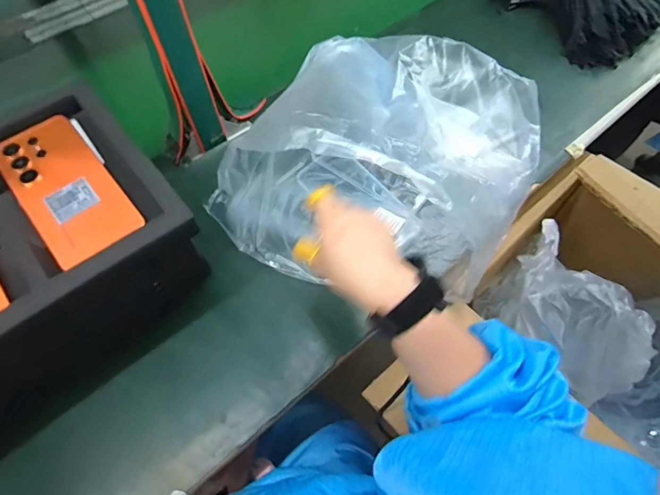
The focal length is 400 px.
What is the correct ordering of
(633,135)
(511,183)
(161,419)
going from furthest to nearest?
(633,135) > (511,183) > (161,419)

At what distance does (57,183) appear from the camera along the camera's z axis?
381 millimetres

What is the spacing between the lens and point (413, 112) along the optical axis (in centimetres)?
52.6

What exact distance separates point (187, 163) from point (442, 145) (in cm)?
35.2

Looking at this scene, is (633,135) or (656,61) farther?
(633,135)

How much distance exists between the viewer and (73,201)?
369mm

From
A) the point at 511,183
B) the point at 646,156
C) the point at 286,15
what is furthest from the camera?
the point at 646,156

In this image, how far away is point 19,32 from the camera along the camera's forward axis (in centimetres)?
74.6

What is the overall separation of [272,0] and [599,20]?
0.686 m

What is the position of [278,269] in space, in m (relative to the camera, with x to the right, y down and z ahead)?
(-0.062, 0.026, 0.487)

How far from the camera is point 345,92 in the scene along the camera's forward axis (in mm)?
525

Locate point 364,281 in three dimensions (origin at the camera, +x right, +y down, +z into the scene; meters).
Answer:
(0.027, 0.026, 0.313)

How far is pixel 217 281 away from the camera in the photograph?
49.0cm

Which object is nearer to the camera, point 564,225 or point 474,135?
point 474,135

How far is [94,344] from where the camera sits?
38.8 cm

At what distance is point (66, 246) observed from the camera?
34.9 centimetres

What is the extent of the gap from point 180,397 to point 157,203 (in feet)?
0.757

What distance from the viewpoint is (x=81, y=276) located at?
322 millimetres

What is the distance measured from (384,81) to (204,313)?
402mm

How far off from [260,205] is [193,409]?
0.845ft

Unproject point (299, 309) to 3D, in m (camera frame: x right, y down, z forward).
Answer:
(-0.037, 0.077, 0.500)

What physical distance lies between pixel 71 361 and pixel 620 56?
2.931ft

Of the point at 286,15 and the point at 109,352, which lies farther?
the point at 286,15
